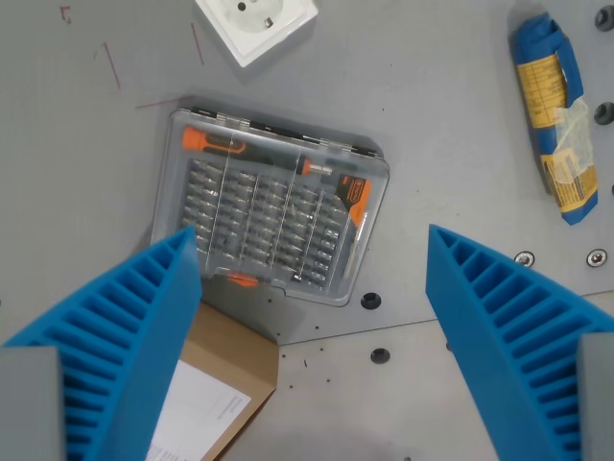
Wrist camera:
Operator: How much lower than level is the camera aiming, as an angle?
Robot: ~66°
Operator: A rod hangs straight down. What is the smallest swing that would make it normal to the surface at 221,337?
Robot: ~89°
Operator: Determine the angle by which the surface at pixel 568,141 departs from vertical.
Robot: ~89°
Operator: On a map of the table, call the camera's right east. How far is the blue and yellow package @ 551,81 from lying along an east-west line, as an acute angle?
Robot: ~68°
